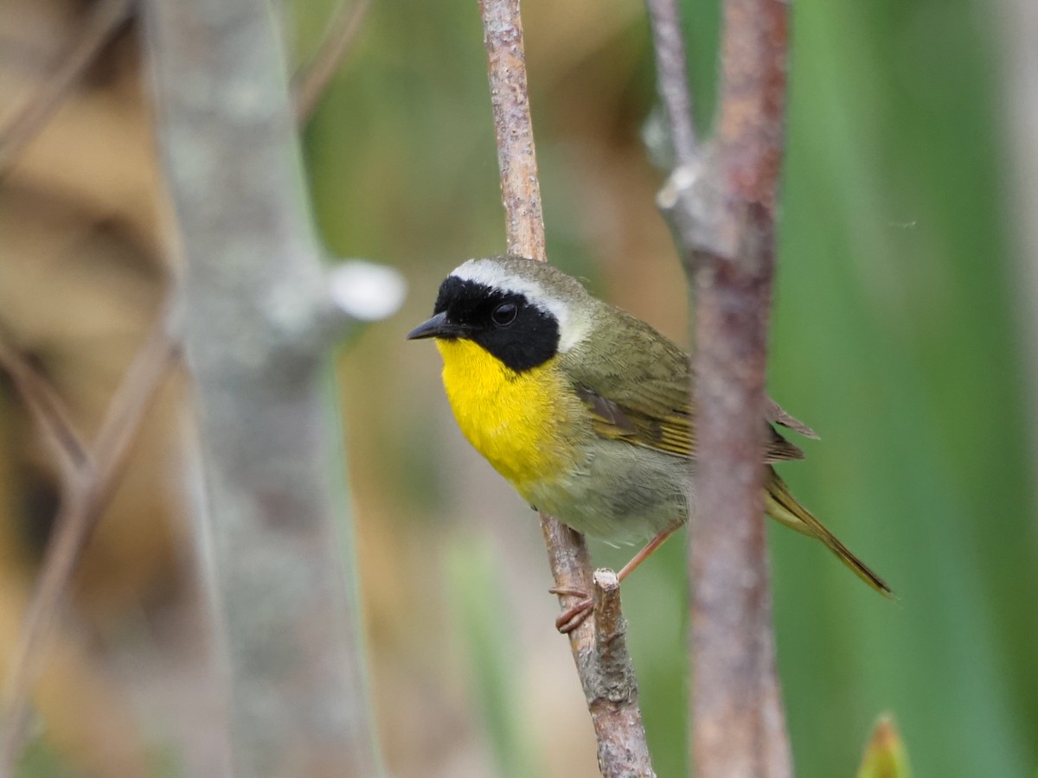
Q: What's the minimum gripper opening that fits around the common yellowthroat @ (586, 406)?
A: 4.0 centimeters
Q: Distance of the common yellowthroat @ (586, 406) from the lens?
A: 38.9 centimeters
